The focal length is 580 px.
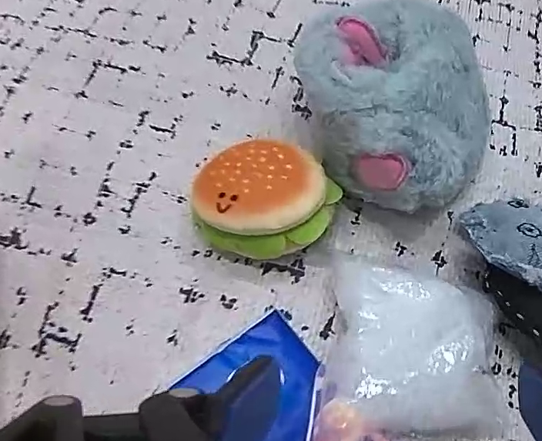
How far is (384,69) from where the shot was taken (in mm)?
217

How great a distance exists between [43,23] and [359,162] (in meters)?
0.221

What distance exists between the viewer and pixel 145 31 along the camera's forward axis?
30.7 centimetres

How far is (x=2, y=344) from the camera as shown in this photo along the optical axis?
0.225 metres

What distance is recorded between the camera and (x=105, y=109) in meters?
0.281

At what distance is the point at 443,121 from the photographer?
0.207 m

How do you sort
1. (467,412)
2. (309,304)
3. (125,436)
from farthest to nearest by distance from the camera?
(309,304) > (467,412) > (125,436)

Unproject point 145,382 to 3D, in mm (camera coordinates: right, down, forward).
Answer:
(-50, 61, 215)

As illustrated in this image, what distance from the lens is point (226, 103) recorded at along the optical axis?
0.282 metres

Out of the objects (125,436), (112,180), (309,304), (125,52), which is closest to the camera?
(125,436)

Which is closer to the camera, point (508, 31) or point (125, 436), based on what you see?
point (125, 436)

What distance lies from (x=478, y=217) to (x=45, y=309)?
0.188m

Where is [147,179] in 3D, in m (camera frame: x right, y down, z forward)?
(-0.058, -0.019, 0.261)

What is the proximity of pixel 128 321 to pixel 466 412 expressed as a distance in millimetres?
138

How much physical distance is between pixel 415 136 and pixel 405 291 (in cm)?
5.7

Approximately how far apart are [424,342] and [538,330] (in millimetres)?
50

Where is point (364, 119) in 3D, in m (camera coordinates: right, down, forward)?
(0.034, -0.037, 0.207)

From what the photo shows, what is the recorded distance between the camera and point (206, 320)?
8.90 inches

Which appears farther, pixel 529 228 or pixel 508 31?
pixel 508 31

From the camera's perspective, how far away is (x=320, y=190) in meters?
0.218

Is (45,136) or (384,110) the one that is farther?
(45,136)

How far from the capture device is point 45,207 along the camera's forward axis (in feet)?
0.838

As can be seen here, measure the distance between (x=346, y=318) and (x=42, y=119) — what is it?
18.4 centimetres
